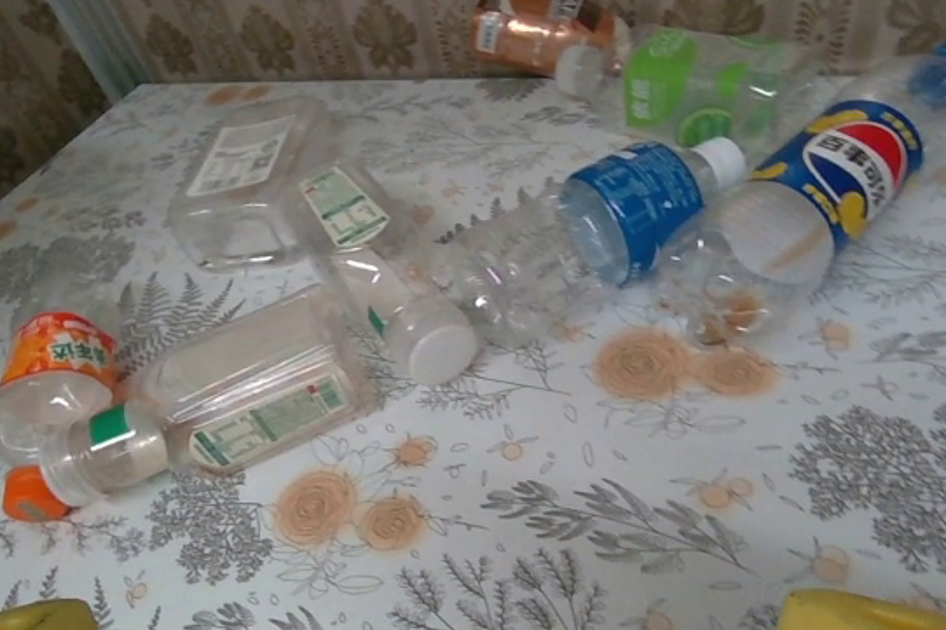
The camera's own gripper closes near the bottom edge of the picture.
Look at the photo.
> In the left-right direction, how far is the orange cap at pixel 27,499 from the fingers? [millimeters]
left 202
> Would the gripper still be short of the orange cap at pixel 27,499 after advancing 100 millimeters in the direction it points? Reply YES or NO.
YES
> Left/right offset of the orange-label bottle at pixel 58,341 with respect to the end effector? [millimeters]
left 207
> Along the gripper's forward direction, how far do the fingertips have left to the orange-label bottle at pixel 58,341? [millimeters] Number only.
283
